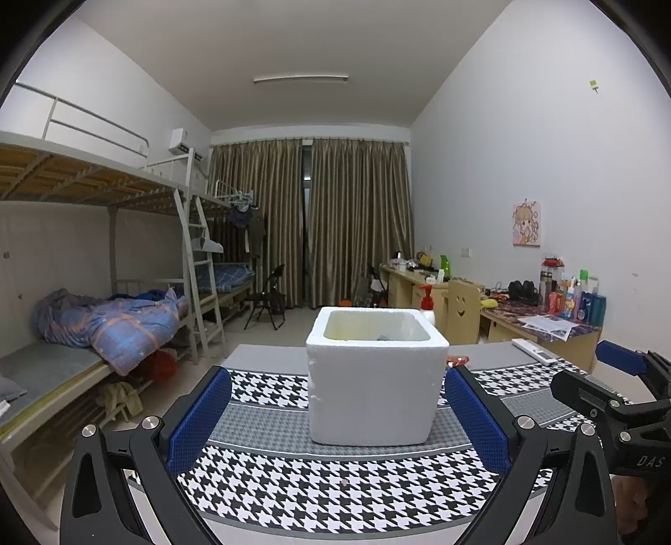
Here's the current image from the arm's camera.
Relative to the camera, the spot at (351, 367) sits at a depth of 29.0 centimetres.
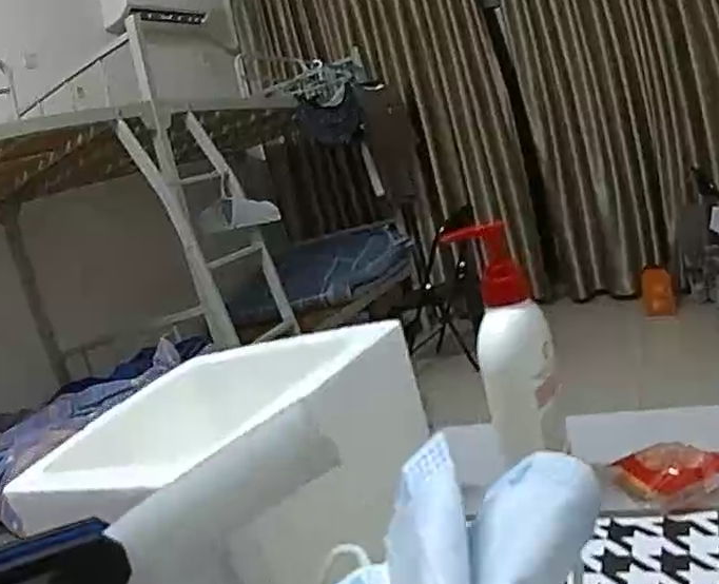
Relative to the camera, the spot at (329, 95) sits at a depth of 312.0 centimetres.
